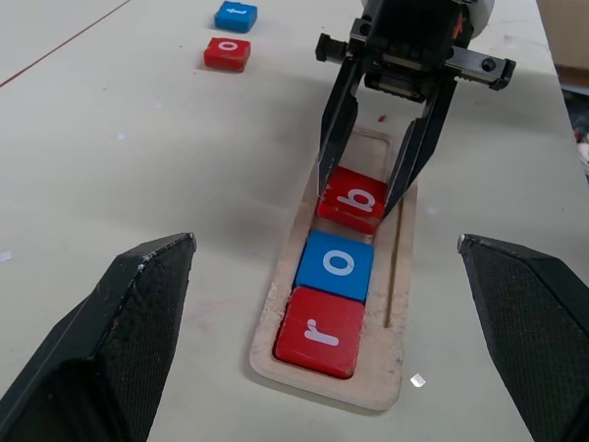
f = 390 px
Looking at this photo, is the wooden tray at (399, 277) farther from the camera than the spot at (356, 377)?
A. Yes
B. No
A.
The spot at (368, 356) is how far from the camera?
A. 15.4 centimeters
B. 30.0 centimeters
A.
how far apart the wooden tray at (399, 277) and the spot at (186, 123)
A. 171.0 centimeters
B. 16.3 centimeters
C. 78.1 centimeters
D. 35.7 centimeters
B.
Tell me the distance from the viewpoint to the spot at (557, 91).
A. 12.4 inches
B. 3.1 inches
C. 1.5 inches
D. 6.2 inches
A.
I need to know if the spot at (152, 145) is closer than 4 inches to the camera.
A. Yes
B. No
B.
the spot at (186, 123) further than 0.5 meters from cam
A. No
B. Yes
A.
